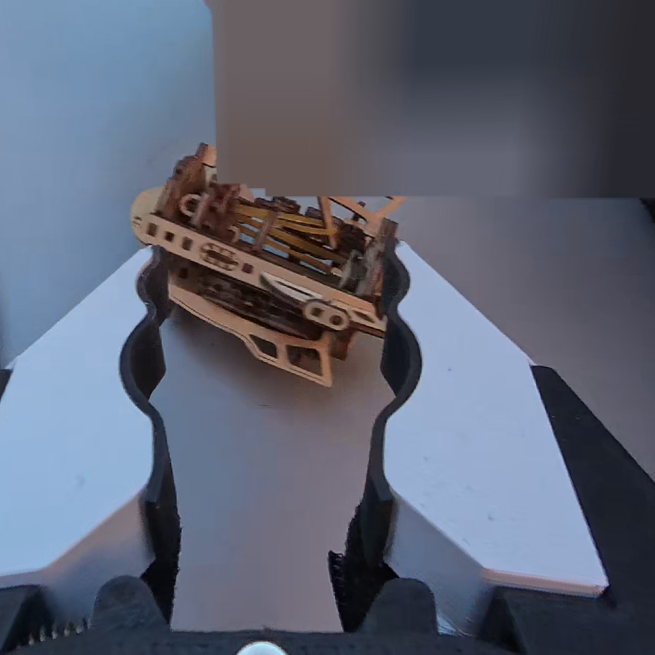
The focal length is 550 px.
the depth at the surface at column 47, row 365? 8.9 cm.
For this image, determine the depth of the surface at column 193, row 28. 29.9 cm.
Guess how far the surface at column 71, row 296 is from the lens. 22.5 cm.
